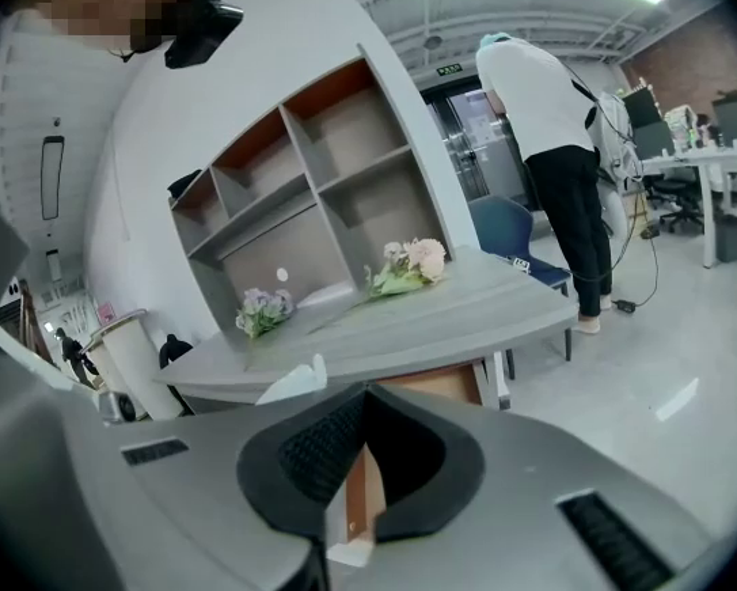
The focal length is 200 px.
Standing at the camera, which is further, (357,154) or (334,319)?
(357,154)

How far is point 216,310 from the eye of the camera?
2.340 feet

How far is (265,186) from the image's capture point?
23.83 inches

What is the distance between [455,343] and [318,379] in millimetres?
128

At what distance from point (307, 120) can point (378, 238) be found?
44.5 centimetres

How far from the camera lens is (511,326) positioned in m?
0.167

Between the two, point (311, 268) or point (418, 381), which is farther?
point (311, 268)

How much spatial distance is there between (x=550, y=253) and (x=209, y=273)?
2.969 m

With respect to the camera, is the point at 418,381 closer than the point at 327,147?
Yes

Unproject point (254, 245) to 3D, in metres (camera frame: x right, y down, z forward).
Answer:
(-0.429, -0.185, 0.692)

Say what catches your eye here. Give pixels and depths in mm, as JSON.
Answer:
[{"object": "drawer", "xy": [436, 383], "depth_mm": 286}, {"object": "curved grey desk", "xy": [459, 311], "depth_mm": 231}]

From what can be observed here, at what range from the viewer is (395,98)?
0.424 meters

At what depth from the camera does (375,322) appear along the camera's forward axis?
29.8 centimetres

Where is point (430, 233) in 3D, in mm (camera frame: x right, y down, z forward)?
(179, -178, 552)

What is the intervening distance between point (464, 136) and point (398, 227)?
3.087m

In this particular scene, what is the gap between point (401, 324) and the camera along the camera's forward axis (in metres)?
0.262

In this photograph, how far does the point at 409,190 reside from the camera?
1.718 feet

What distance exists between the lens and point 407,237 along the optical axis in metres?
0.571
